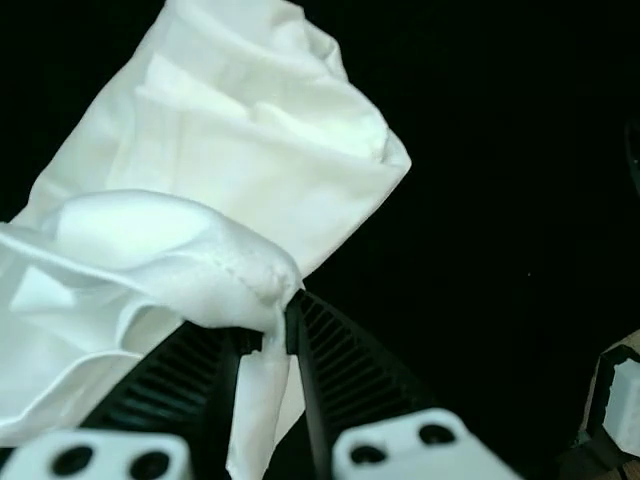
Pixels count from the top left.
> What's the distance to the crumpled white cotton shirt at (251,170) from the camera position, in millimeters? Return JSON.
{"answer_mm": 191}
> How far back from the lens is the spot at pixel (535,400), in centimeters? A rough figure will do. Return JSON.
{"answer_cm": 26}
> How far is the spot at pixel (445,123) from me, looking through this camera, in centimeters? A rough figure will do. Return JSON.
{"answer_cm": 20}
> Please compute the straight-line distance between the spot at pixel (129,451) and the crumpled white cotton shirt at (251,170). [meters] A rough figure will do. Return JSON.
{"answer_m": 0.13}
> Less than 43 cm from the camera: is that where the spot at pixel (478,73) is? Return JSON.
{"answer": true}
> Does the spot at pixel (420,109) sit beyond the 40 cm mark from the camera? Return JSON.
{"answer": false}
